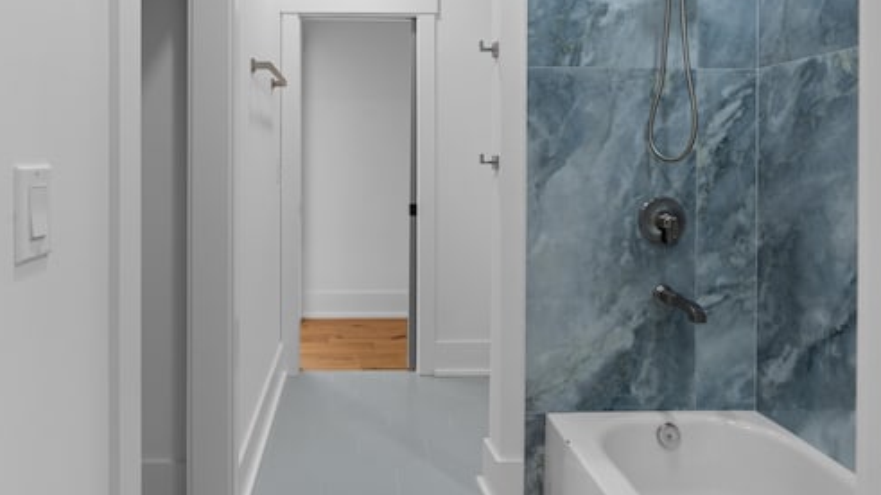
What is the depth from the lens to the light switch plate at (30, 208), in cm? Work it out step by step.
Edge pixels: (32, 164), (32, 260)
True size parallel to the image plane ≈ 10.8 cm
Apparent size = 260 - 164 = 96 px
Focal length ≈ 630 px
Depth = focal length · true size / apparent size = 630 · 10.8 / 96 = 70.9 cm
